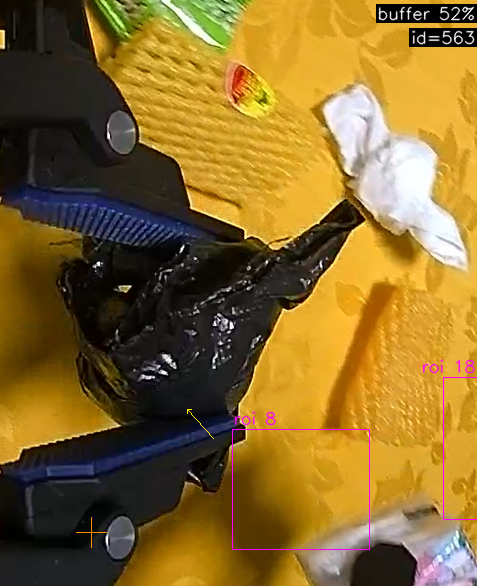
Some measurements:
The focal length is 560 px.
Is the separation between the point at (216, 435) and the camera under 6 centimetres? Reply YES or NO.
NO.

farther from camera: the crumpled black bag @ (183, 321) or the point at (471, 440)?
The point at (471, 440).

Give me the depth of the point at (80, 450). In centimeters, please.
~8.2 centimetres.

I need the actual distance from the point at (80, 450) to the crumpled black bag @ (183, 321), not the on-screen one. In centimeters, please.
~3.1 centimetres.

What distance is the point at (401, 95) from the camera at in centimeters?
~26.0 centimetres.

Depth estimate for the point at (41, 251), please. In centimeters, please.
~18.1 centimetres.

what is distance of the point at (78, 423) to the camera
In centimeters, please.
~19.6 centimetres.

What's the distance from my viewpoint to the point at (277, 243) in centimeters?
~23.2 centimetres.

